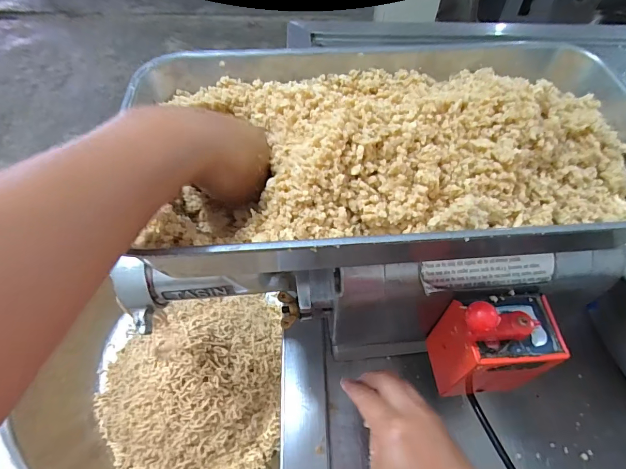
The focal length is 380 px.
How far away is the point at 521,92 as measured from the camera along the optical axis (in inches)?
9.88

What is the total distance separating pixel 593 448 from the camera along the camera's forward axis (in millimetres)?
409

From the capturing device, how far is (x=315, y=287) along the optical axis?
35.7 centimetres

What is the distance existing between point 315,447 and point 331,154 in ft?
1.038

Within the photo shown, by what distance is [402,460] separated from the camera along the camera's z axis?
0.268m

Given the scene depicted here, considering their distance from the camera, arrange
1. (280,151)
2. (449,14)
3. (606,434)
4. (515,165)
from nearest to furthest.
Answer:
(515,165) → (280,151) → (606,434) → (449,14)

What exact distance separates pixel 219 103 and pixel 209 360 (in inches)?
18.09

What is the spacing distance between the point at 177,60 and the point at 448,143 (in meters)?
0.227

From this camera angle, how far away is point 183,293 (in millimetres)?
378

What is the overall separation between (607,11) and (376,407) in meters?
2.738

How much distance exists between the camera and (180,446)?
0.647 metres

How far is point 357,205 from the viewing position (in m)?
0.236

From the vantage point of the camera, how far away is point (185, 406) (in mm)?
628

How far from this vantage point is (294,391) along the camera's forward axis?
42.4 cm

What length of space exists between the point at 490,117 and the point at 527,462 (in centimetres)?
37.7

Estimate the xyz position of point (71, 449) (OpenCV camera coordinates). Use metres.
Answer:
(-0.431, 0.384, 0.697)

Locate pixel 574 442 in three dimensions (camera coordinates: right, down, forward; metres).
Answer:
(0.292, 0.233, 0.413)

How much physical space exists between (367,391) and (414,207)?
0.178 metres

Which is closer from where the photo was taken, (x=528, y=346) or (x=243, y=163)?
(x=243, y=163)

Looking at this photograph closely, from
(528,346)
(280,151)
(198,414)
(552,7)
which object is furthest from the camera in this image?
(552,7)

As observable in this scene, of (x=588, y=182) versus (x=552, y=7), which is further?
(x=552, y=7)

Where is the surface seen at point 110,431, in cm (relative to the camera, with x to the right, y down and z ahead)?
(-36.9, 36.0, 71.1)

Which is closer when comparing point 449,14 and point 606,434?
point 606,434
